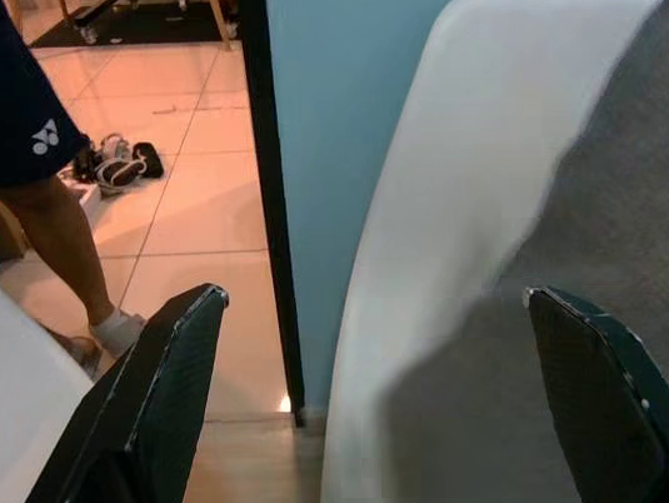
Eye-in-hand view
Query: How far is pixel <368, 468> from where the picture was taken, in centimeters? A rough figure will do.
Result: 49 cm.
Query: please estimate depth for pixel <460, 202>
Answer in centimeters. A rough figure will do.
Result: 53 cm.
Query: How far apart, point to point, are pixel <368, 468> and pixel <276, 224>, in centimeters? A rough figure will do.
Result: 32 cm.
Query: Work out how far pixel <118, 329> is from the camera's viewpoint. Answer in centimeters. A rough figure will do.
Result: 110 cm.
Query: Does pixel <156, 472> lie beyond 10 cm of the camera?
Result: No.
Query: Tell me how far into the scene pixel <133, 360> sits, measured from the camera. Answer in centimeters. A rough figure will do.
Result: 8 cm.
